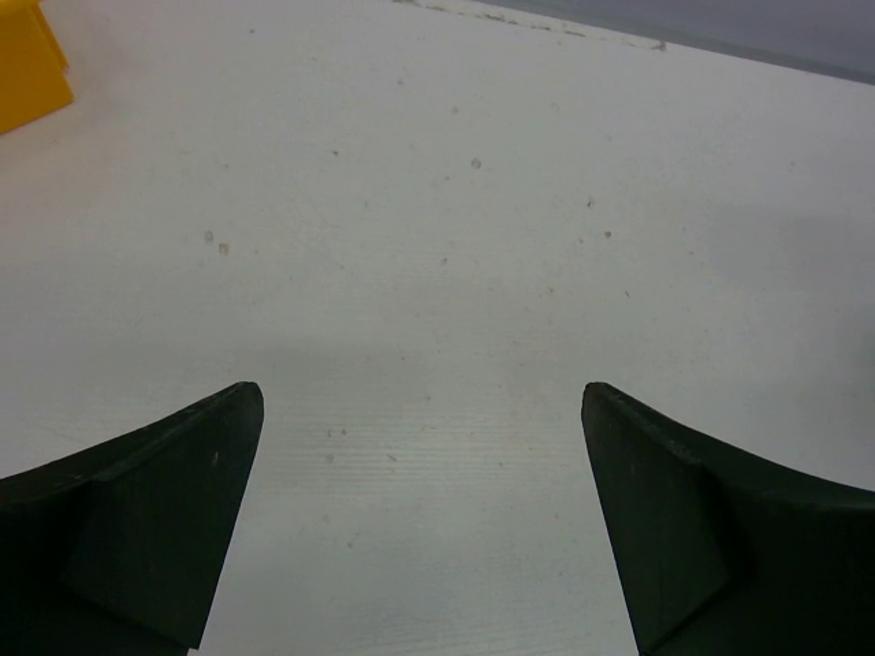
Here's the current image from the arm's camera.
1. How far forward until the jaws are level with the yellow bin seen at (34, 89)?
22.1 cm.
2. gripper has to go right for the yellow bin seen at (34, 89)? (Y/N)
N.
